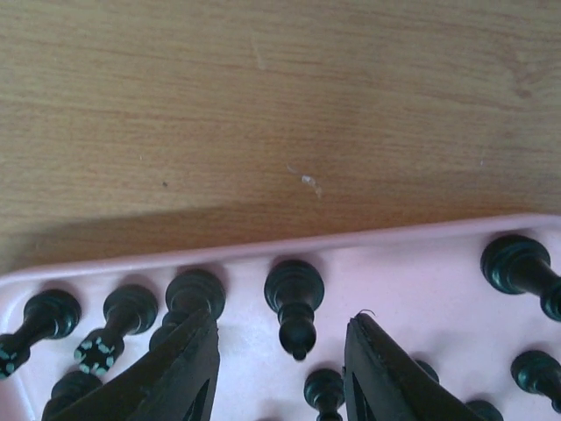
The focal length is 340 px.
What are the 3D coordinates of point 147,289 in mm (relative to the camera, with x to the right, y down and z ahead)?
(-45, 27, 115)

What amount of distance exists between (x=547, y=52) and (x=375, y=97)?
1.98 inches

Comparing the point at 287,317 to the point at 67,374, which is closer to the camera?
the point at 287,317

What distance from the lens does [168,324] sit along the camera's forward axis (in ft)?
0.339

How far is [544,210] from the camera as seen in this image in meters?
0.111

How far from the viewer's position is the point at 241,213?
0.368 ft

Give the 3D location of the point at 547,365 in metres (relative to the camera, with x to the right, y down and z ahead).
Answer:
(0.092, 0.054, 0.117)

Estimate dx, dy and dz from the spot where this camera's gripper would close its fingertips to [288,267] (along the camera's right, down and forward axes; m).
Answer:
(0.001, -0.016, 0.014)

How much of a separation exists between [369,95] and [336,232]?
44mm

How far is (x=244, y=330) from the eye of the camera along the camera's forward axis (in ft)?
0.394

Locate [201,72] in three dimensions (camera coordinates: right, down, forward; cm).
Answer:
(-2.4, -4.1, 10.1)

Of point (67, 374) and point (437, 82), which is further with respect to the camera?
point (67, 374)

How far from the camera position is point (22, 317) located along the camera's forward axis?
0.117 metres

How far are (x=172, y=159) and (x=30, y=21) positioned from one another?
5.5cm

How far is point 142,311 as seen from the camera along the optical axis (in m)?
0.111

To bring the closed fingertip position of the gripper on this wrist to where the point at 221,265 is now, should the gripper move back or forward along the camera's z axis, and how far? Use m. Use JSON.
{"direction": "forward", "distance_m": 0.017}

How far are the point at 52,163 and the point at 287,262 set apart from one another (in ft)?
0.268

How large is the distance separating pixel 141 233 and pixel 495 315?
0.124 m

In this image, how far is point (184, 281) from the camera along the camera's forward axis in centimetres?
11.0

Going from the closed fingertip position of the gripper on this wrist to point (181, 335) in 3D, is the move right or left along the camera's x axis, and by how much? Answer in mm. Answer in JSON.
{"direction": "left", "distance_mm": 22}

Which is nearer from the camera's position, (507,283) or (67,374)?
(507,283)

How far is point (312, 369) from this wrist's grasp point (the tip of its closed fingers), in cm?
3.9

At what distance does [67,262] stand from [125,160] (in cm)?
4.3

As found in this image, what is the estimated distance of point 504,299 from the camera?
11.6 cm

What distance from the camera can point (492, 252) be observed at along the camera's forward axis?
10.8 centimetres
